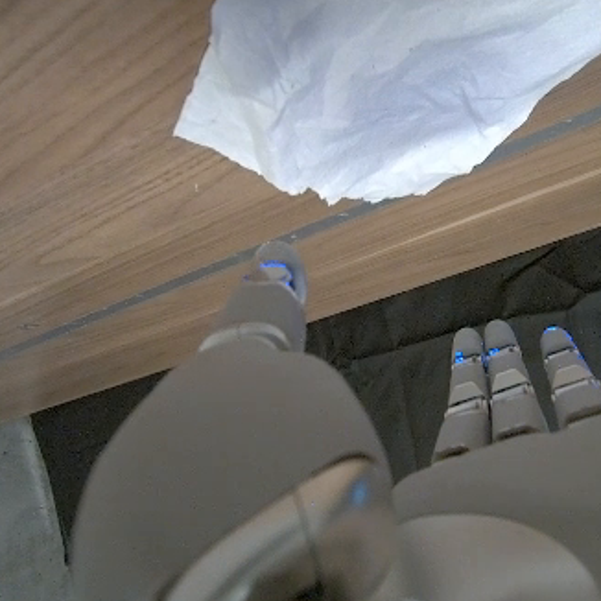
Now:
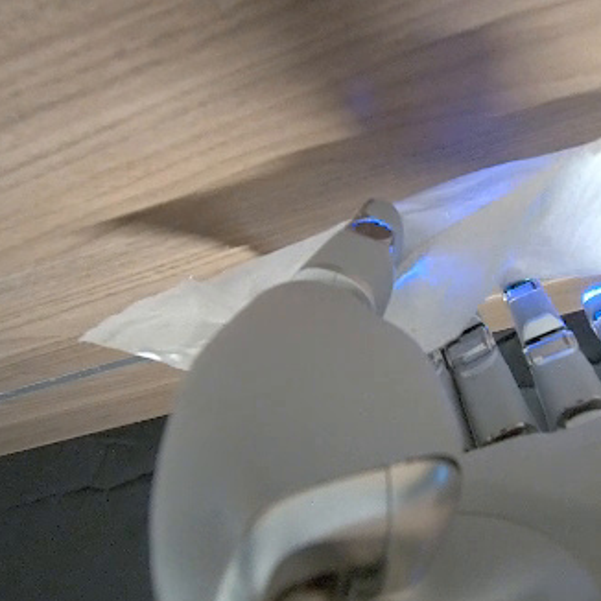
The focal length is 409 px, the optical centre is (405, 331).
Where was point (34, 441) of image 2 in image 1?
[106, 380]
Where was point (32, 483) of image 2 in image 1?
[112, 422]
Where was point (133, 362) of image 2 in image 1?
[172, 288]
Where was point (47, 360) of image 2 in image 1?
[95, 285]
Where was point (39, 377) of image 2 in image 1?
[93, 304]
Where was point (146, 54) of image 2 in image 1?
out of view
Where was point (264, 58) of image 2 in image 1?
out of view
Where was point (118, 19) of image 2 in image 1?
out of view
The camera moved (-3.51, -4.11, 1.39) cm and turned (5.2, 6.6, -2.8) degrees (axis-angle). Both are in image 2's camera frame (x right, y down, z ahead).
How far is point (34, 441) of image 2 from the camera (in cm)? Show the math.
Match in image 1: (106, 380)
Lens distortion: small, but non-square pixels can throw off triangulation
Estimated depth: about 61.0 cm
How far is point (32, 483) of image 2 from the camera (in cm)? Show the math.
Match in image 1: (112, 422)
Lens distortion: small, but non-square pixels can throw off triangulation
Estimated depth: about 77.1 cm
